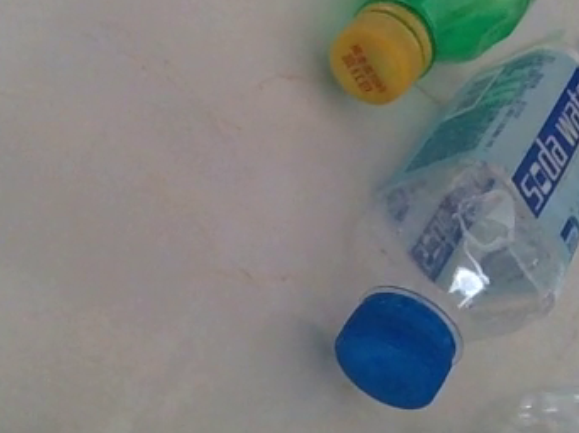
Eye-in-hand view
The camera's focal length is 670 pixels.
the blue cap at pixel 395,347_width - 3.0 cm
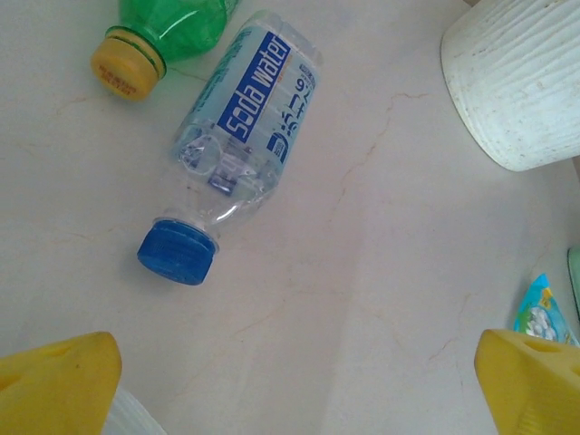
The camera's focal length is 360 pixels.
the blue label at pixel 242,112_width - 1.6 cm
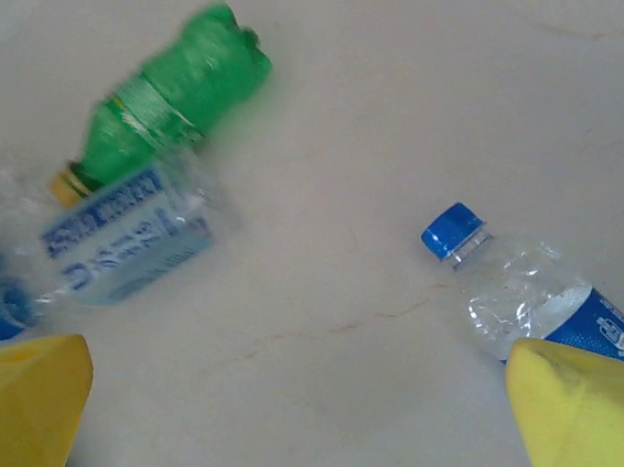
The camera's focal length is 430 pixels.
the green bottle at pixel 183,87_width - 4.9 cm
